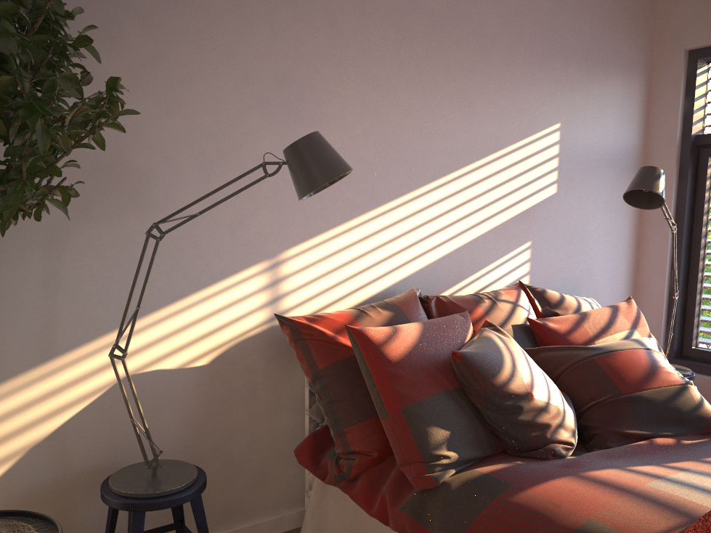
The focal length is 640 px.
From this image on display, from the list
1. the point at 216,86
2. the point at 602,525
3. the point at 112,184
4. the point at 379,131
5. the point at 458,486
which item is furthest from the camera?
the point at 379,131

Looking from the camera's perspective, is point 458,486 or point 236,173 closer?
point 458,486

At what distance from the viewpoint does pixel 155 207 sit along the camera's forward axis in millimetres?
2314

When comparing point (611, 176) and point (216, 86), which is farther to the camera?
point (611, 176)

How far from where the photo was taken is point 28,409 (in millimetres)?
2111

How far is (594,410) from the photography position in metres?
2.45

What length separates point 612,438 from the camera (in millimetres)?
2356

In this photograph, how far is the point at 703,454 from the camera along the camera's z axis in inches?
89.1

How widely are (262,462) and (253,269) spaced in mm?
808

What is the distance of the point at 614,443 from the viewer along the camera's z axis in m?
2.36

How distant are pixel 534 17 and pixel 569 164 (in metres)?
0.80

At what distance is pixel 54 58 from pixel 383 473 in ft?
5.42

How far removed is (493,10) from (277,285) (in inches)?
69.1

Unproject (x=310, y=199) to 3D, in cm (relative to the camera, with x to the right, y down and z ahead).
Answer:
(-19, -28, 268)

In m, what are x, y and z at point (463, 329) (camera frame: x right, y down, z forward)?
(0.45, 0.26, 2.63)

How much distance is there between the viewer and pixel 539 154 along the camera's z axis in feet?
11.5

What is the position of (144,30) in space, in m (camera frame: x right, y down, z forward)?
(-0.72, -0.80, 2.25)

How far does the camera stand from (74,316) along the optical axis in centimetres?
218

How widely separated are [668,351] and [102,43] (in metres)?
3.29

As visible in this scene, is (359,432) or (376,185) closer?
(359,432)

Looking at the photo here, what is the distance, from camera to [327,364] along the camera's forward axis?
2397 millimetres

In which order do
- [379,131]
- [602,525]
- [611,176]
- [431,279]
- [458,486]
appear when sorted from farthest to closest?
[611,176] → [431,279] → [379,131] → [458,486] → [602,525]

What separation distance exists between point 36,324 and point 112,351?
11.2 inches
